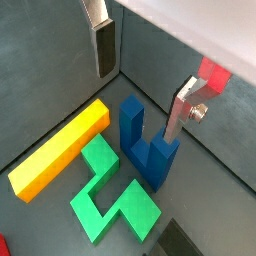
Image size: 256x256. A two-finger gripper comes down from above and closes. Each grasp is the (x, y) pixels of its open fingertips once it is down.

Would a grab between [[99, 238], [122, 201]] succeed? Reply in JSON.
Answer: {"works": false, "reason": "too_narrow"}

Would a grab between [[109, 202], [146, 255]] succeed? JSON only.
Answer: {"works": true}

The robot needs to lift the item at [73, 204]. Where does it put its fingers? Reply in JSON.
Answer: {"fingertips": [[77, 232], [101, 204]]}

